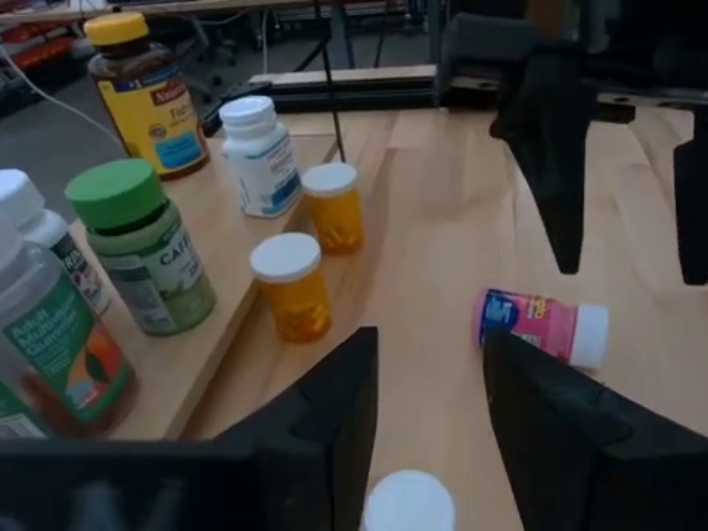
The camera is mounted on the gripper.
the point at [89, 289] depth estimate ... 31 centimeters.
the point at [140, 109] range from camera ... 42 centimeters.
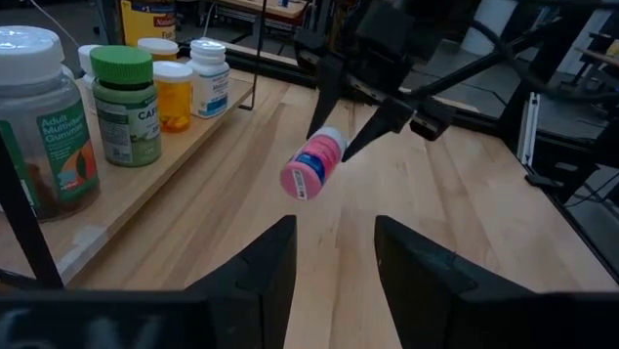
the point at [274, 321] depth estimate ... 7 centimeters.
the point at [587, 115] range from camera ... 373 centimeters.
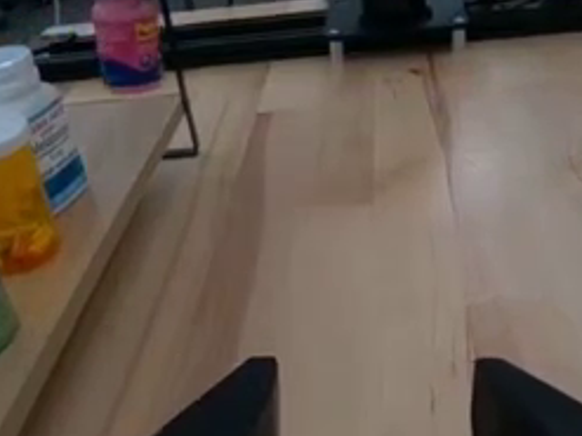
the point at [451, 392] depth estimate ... 32 centimeters.
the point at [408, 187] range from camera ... 47 centimeters.
